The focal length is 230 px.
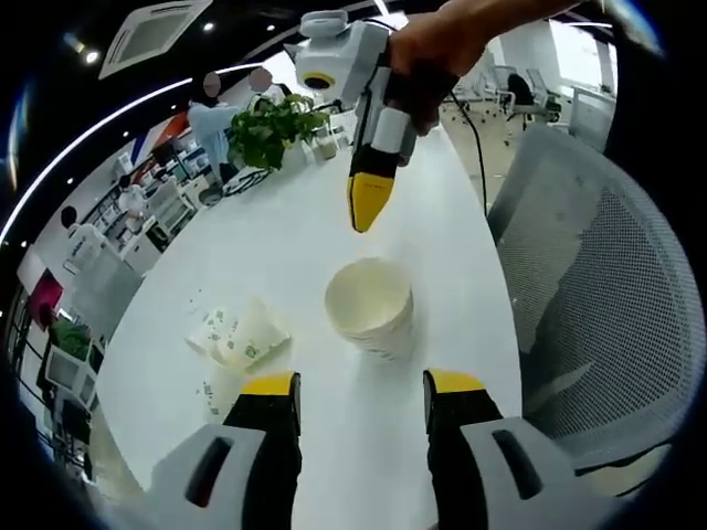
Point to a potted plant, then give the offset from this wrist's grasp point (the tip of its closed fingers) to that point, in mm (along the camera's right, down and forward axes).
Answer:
(276, 127), offset (-265, -500, 510)

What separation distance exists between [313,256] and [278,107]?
1.984 ft

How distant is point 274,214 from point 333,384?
1.599 feet

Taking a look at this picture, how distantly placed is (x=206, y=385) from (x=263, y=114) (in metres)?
0.806

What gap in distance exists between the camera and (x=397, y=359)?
241 mm

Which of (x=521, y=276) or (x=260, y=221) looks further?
(x=260, y=221)

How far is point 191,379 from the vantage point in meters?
0.292

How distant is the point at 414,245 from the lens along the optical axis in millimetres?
354

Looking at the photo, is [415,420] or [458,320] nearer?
[415,420]

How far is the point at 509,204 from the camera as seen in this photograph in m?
0.312

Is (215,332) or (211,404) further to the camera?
(215,332)

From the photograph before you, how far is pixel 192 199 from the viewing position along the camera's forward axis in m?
2.375

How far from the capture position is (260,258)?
0.464m

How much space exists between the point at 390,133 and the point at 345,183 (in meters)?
0.462

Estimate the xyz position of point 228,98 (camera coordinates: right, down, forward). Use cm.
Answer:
(-312.5, -397.8, 386.6)

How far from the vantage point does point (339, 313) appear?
179 millimetres

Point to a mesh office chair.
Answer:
[595,287]

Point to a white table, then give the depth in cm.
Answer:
(276, 254), 45.4 cm

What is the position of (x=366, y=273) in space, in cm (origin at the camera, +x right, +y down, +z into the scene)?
(0.7, 0.7, 20.3)

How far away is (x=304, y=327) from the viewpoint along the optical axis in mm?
310
